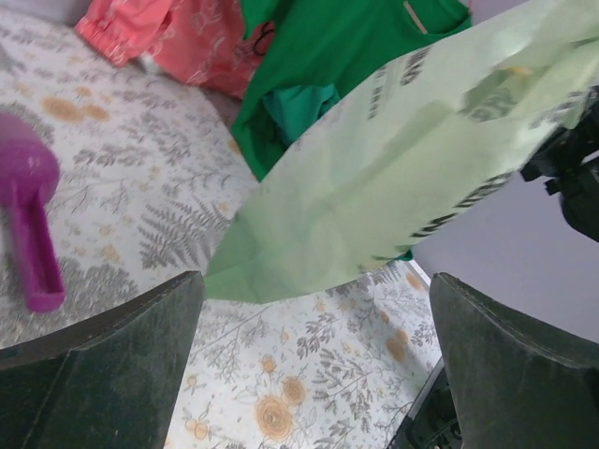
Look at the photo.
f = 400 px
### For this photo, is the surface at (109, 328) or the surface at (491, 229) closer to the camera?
The surface at (109, 328).

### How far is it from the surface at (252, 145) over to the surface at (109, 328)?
61.3 centimeters.

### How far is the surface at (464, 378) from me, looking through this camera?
11.1 centimeters.

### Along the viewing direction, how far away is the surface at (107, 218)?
41.4 centimeters.

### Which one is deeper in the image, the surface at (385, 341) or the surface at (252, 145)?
The surface at (252, 145).

